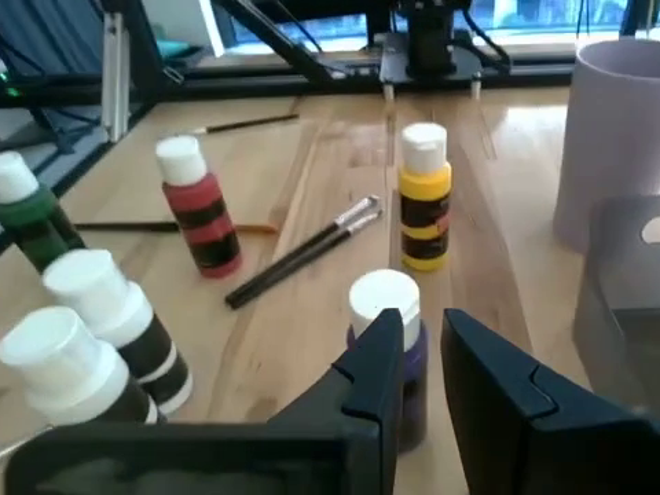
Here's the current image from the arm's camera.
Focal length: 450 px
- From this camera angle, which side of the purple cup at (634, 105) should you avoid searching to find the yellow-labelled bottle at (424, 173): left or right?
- right
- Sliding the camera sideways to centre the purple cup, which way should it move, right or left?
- right
